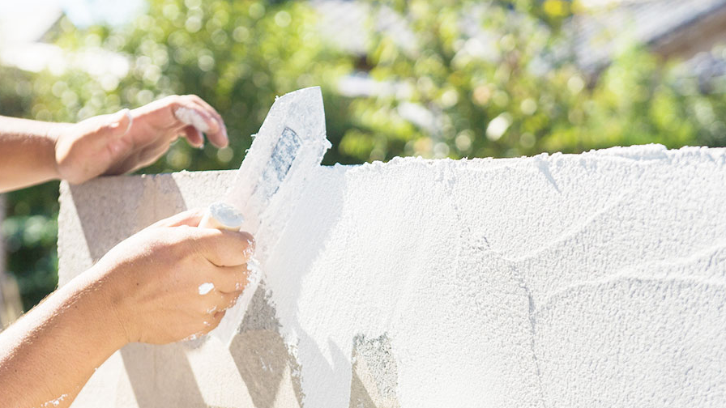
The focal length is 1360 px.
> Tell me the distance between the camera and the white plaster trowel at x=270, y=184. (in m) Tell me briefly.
1.22 metres.
